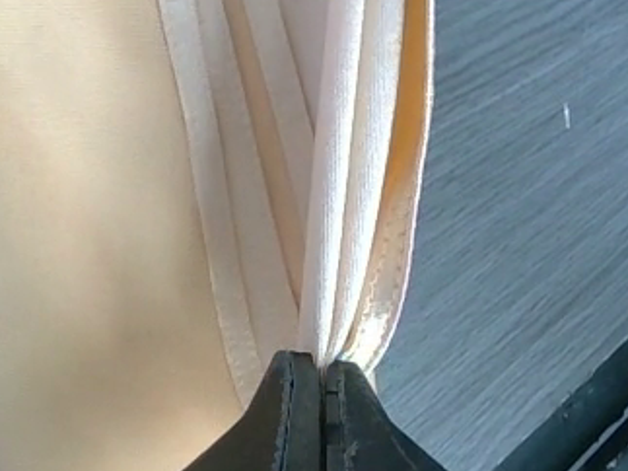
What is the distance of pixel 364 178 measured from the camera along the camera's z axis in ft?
0.483

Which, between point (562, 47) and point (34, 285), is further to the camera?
point (562, 47)

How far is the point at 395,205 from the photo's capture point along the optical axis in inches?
5.99

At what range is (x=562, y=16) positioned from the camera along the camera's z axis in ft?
0.908

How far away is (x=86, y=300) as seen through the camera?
17.0cm

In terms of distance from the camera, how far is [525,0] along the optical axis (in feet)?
0.869

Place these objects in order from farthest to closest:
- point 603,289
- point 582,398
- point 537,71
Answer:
point 582,398 → point 603,289 → point 537,71

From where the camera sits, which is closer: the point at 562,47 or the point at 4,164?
the point at 4,164

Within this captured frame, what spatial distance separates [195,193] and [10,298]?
4.7cm

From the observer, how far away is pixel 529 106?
0.267 metres

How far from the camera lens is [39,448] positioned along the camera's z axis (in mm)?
167

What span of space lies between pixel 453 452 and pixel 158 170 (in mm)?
139

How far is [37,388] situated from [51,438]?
0.039 ft

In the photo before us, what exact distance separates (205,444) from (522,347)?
131 millimetres

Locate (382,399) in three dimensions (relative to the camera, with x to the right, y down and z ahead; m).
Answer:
(0.021, 0.050, 0.230)

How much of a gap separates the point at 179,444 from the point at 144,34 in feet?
0.315

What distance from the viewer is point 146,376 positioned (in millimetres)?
177

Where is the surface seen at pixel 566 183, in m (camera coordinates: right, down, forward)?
(0.093, -0.019, 0.280)

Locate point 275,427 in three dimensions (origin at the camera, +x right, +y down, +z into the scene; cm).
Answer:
(-0.5, 2.7, 10.5)

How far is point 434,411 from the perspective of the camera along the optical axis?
0.798ft

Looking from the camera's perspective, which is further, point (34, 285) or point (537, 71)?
point (537, 71)

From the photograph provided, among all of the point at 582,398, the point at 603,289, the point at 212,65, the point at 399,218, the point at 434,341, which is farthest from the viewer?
the point at 582,398

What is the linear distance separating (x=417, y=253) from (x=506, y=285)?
1.71 inches
